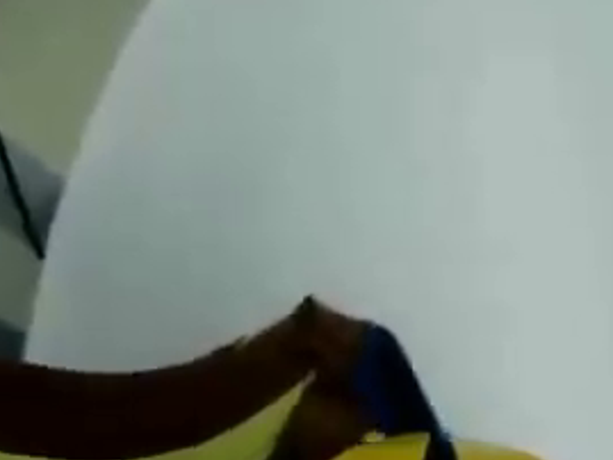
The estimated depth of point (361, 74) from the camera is 28.0 centimetres.
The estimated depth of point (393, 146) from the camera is 24.9 centimetres.
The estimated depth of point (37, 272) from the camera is 24.2 centimetres.
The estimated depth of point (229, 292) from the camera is 22.1 centimetres.
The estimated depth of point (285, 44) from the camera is 30.2 centimetres.
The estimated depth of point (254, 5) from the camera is 33.0 centimetres.
